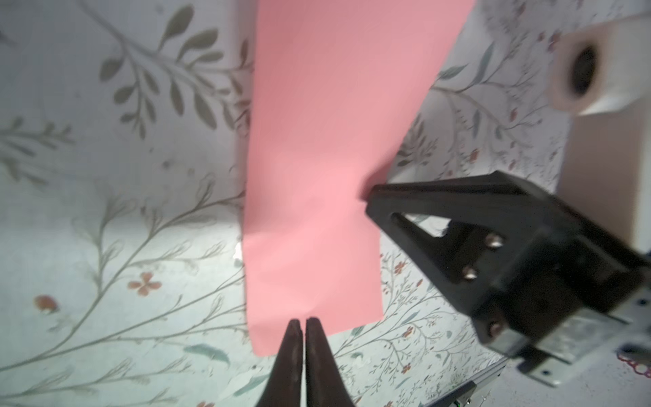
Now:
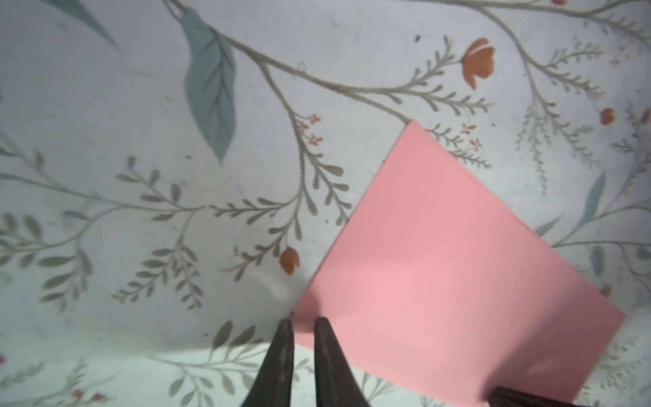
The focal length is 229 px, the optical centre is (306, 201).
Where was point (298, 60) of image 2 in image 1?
out of view
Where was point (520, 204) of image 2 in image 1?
[446, 34]
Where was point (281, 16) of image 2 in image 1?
out of view
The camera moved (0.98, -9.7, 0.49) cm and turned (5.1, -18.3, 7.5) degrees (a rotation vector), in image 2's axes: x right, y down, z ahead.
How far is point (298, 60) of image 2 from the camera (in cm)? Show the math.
Match in image 1: out of view, so can't triangulate
Depth by eye: about 7.4 cm
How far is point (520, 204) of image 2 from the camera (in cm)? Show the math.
Match in image 1: (446, 34)
Lens distortion: small, but non-square pixels can throw off triangulation
Depth by eye: about 10.8 cm
